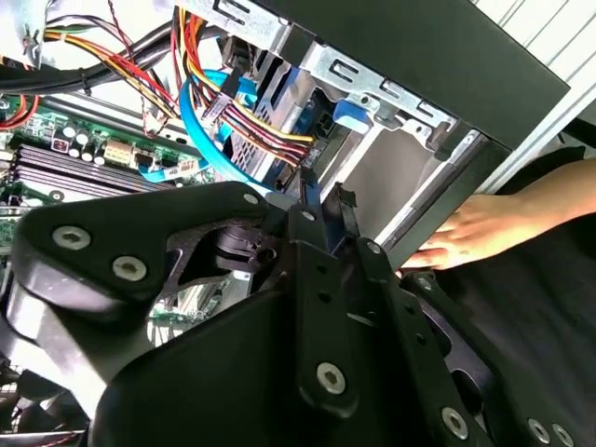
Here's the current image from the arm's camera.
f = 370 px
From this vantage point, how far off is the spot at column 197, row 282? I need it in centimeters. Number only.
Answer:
10.5
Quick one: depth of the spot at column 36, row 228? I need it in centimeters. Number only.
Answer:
6.6
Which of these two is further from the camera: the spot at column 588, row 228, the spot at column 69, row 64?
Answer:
spot at column 588, row 228
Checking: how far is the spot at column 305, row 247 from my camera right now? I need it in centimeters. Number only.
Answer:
9.8
